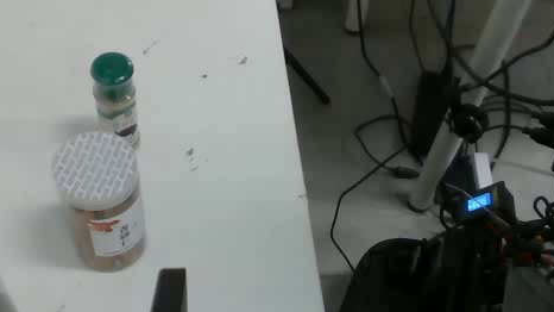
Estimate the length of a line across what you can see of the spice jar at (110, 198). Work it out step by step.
True size ≈ 5.2 cm
Endpoints: (70, 207), (139, 193)
Size in the image = √((139 - 70)² + (207 - 193)²) = 70 px
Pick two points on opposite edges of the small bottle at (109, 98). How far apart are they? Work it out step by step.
True size ≈ 3.4 cm
Endpoints: (95, 100), (134, 97)
Size in the image = √((134 - 95)² + (100 - 97)²) = 39 px
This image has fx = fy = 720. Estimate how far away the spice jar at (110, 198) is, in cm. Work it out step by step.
Depth = focal length · true size / size in the image = 720 · 5.2 / 70 = 53.5 cm
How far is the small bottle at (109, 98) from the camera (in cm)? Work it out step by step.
Depth = focal length · true size / size in the image = 720 · 3.4 / 39 = 62.8 cm
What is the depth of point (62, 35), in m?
0.765
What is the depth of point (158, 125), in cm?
70.8
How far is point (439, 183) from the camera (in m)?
1.327
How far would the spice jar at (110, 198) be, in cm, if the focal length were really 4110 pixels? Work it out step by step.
Depth = focal length · true size / size in the image = 4110 · 5.2 / 70 = 305.3 cm
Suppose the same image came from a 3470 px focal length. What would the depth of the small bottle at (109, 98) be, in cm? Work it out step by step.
Depth = focal length · true size / size in the image = 3470 · 3.4 / 39 = 302.5 cm
